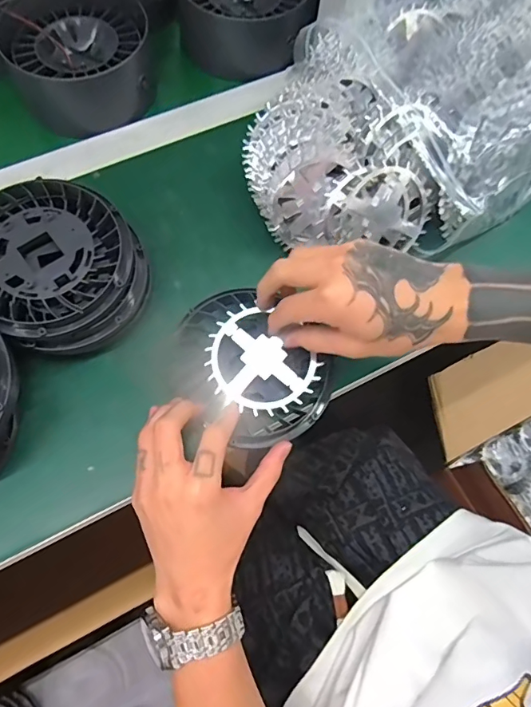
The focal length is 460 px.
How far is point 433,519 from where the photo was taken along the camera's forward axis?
0.463 metres

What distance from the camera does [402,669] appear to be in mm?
371

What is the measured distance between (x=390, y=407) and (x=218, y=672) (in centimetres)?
73.2

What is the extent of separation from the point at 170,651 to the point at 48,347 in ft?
0.757

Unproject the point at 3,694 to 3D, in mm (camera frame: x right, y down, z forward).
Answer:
(-397, 517, 659)

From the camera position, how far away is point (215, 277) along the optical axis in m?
0.404

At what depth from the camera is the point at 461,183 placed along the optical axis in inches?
15.22

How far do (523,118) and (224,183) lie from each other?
10.05 inches

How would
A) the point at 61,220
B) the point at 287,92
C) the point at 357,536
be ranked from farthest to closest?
the point at 357,536 > the point at 287,92 > the point at 61,220

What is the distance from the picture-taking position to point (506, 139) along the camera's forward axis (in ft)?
1.270

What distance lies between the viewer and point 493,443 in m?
0.950

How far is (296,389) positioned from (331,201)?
160 millimetres

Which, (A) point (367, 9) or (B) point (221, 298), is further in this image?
(A) point (367, 9)

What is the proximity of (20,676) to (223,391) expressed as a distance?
69.8cm

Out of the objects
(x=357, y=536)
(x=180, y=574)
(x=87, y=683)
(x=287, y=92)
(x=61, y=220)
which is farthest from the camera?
(x=87, y=683)

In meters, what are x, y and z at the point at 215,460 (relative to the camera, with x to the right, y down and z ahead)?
(-0.033, 0.070, 0.300)

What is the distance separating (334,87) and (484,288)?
9.12 inches

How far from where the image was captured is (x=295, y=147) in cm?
38.6

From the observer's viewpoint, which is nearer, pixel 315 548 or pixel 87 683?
pixel 315 548

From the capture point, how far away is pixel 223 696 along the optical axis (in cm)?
29.6

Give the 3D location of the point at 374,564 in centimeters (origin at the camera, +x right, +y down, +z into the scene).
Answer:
(10.6, 20.9, 46.0)

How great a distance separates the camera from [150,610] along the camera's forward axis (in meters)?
0.312
